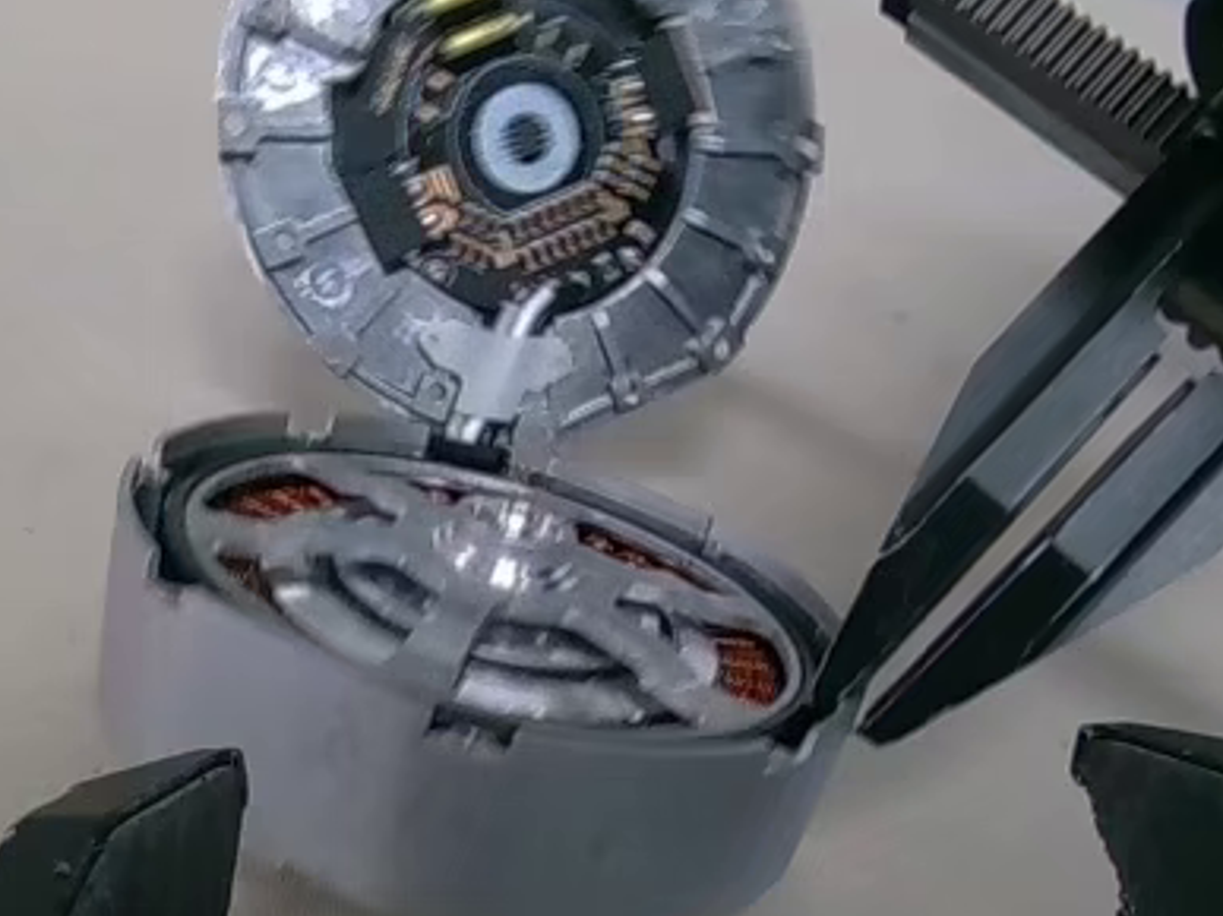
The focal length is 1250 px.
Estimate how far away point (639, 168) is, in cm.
17.3
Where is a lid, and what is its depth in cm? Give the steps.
Position in the image: (453, 247)
Edge pixels: (222, 154), (820, 154)
Span in the image = 820 - 222 = 598 px
True span ~ 8.3 cm
Distance = focal length * true span / span in the image = 1250 * 8.3 / 598 = 17.3 cm
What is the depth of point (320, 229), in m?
0.17
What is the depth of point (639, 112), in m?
0.17
